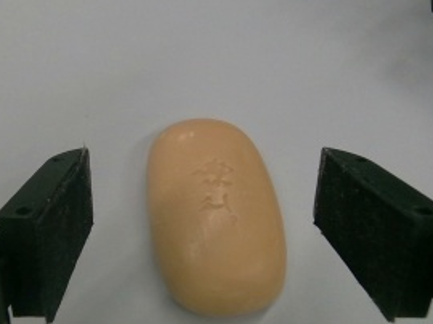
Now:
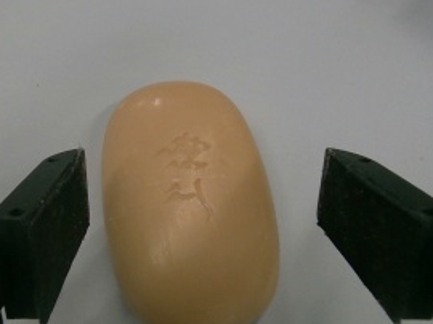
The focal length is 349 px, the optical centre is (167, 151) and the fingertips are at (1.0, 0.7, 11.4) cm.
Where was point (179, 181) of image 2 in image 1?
[211, 194]
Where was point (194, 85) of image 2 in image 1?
[219, 122]
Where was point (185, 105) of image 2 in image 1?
[213, 137]
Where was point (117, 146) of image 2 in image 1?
[159, 167]
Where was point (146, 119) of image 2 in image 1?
[182, 147]
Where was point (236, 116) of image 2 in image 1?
[252, 147]
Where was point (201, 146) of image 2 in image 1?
[227, 169]
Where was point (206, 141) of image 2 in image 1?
[230, 166]
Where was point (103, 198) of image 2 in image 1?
[147, 207]
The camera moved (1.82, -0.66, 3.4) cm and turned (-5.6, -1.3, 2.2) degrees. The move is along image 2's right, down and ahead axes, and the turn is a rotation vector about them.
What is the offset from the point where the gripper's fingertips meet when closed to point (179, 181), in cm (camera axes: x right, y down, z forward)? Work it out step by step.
In image 1: (211, 194)
Lens distortion: small
Without the rotation = (211, 194) rotated by (5.6, 1.3, -2.2) degrees = (220, 158)
Shift in x = 220 - 179 = 41 px
Pixels from centre = 220 - 167 = 53 px
Depth = (focal length · move right - pixels from centre · move ahead) / shift = (349 · 1.82 - 53 · 3.4) / 41 = (635.18 - 180.2) / 41 = 454.98 / 41 = 11.1 cm
Right of the camera = (x - centre x) · depth / focal length = (179 - 167) · 11.1 / 349 = 0.4 cm
Down from the camera = (y - centre y) · depth / focal length = (181 - 151) · 11.1 / 349 = 1.0 cm
From the fingertips = (right, down, depth) - fingertips = (0.4, 1.0, 11.1) - (1.0, 0.7, 11.4) = (-0.6, 0.3, -0.3) cm
Between the fingers? yes
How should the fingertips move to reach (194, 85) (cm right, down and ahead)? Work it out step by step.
In image 1: (219, 122)
Lens distortion: small
Without the rotation = (219, 122) rotated by (5.6, 1.3, -2.2) degrees = (226, 85)
Shift in x = 226 - 194 = 32 px
Pixels from centre = 226 - 167 = 59 px
Depth = (focal length · move right - pixels from centre · move ahead) / shift = (349 · 1.82 - 59 · 3.4) / 32 = (635.18 - 200.6) / 32 = 434.58 / 32 = 13.6 cm
Right of the camera = (x - centre x) · depth / focal length = (194 - 167) · 13.6 / 349 = 1.1 cm
Down from the camera = (y - centre y) · depth / focal length = (85 - 151) · 13.6 / 349 = -2.6 cm
From the fingertips = (right, down, depth) - fingertips = (1.1, -2.6, 13.6) - (1.0, 0.7, 11.4) = (0.1, -3.3, 2.2) cm
Between the fingers? no
